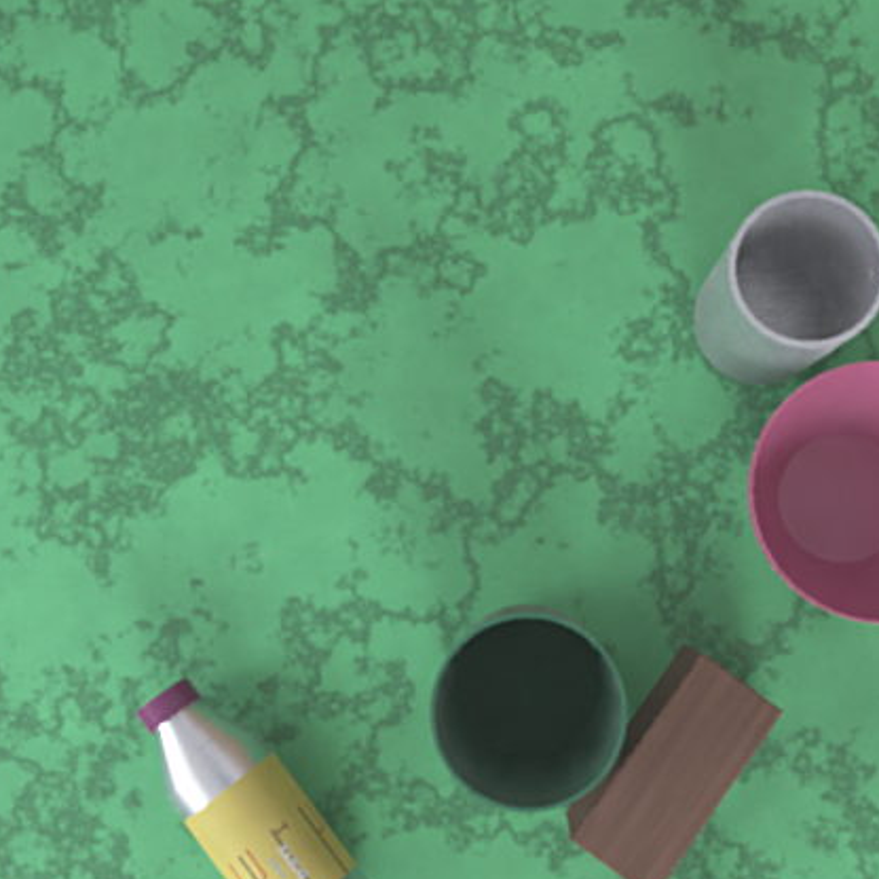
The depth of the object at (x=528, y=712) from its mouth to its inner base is 11.3 centimetres.
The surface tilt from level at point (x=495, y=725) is 0°.
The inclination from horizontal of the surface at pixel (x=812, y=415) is 60°.
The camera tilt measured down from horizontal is 82°.
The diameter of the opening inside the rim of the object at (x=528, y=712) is 8.0 centimetres.
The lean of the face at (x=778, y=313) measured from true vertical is 90°.
